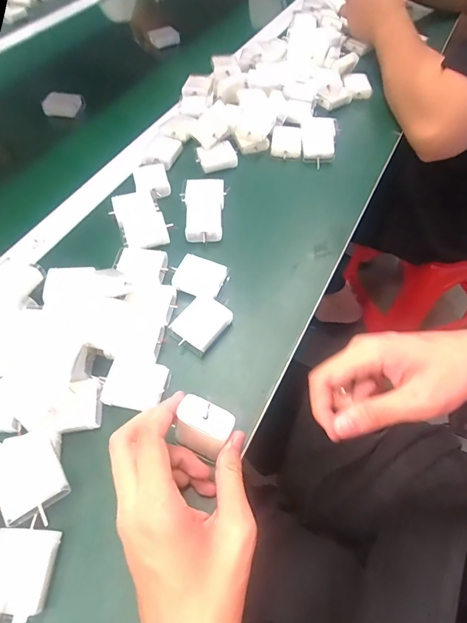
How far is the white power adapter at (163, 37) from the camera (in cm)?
70.8
